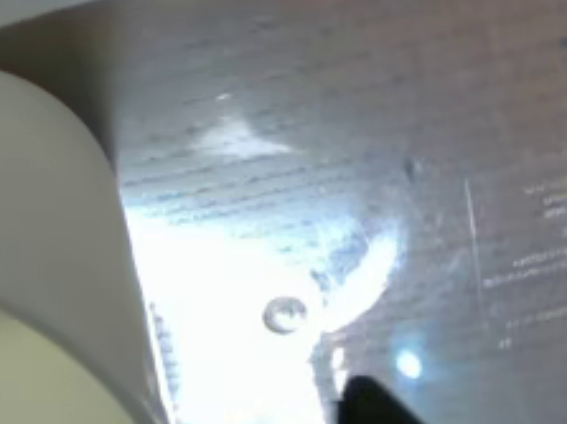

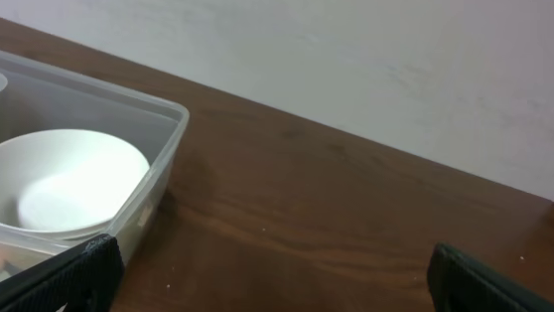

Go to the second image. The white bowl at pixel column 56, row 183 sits 255 millimeters from the camera.
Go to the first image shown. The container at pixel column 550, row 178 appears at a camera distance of 169 millimeters.
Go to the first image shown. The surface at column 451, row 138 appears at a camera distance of 162 millimeters.
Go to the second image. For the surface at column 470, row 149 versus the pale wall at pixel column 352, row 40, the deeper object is the surface at column 470, row 149.
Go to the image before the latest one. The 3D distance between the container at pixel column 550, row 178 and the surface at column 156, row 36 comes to 81 millimeters.
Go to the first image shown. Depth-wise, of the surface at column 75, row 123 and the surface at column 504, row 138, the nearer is the surface at column 75, row 123.
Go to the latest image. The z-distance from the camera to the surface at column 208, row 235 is 318 millimeters.
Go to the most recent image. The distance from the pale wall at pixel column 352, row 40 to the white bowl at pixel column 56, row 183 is 462 millimeters.
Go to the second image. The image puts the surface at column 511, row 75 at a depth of 541 millimeters.
